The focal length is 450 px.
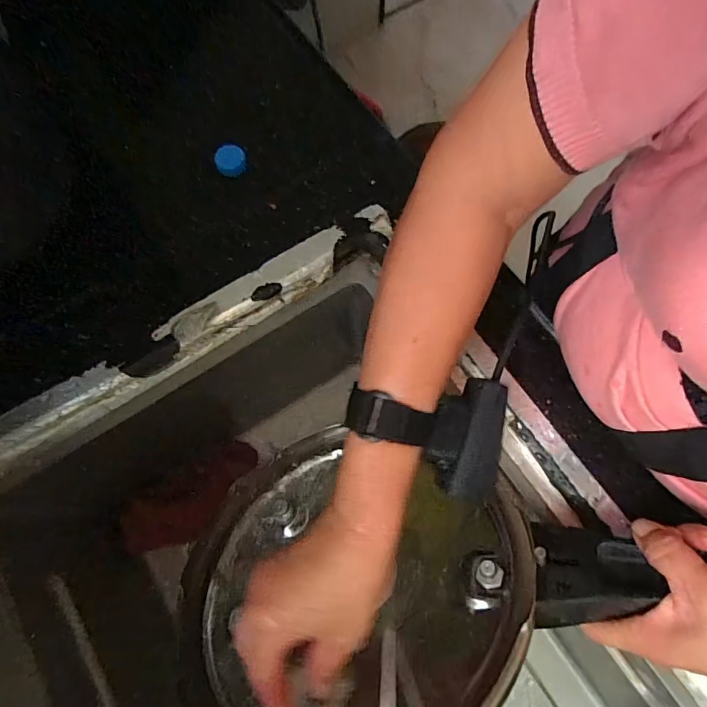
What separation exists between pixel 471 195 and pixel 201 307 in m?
0.250

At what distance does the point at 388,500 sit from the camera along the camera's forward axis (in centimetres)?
24.5

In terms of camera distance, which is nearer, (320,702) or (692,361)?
(692,361)

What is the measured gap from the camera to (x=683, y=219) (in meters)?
0.180

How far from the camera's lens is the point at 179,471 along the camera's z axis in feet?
1.721

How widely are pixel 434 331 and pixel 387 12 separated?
182.2cm

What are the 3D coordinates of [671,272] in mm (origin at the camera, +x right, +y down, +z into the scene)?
(133, -34, 185)

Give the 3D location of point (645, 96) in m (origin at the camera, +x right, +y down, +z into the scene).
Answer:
(0.112, -0.099, 0.170)

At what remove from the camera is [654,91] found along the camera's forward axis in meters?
0.168

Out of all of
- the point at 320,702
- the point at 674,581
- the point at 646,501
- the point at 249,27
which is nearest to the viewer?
the point at 674,581

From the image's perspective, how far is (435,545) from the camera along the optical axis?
0.330m

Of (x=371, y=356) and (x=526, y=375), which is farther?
(x=526, y=375)

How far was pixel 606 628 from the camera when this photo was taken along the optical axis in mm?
267

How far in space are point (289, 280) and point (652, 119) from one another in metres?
0.289

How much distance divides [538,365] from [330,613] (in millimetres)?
251

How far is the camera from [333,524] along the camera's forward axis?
248mm

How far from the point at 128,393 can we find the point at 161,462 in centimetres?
17.0

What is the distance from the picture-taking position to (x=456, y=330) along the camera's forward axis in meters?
0.252

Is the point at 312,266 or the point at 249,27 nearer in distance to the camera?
the point at 312,266

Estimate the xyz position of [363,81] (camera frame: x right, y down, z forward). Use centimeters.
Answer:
(4.1, -106.4, 175.1)

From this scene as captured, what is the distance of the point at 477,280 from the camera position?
24.8cm

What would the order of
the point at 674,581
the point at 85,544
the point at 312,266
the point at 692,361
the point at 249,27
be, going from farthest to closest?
1. the point at 249,27
2. the point at 85,544
3. the point at 312,266
4. the point at 674,581
5. the point at 692,361

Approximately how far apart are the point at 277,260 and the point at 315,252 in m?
0.036
